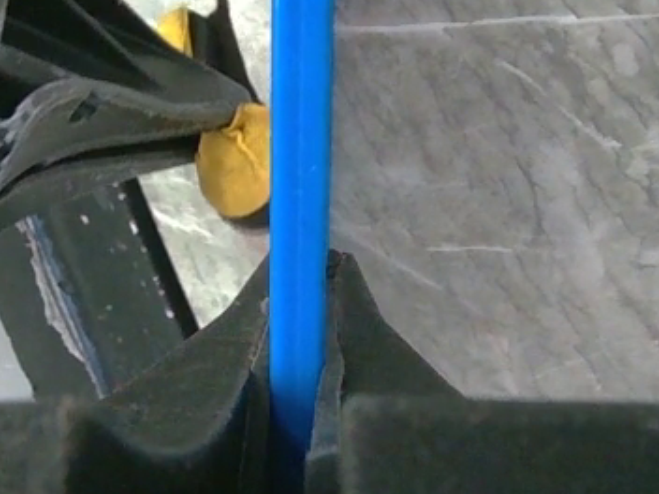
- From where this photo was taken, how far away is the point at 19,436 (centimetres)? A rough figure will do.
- 3 centimetres
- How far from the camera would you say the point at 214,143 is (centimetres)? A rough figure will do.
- 22 centimetres
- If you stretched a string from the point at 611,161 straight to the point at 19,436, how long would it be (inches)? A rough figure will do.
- 9 inches
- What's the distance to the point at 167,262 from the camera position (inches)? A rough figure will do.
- 14 inches
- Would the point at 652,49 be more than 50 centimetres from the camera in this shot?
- no
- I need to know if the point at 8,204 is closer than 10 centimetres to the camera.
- no
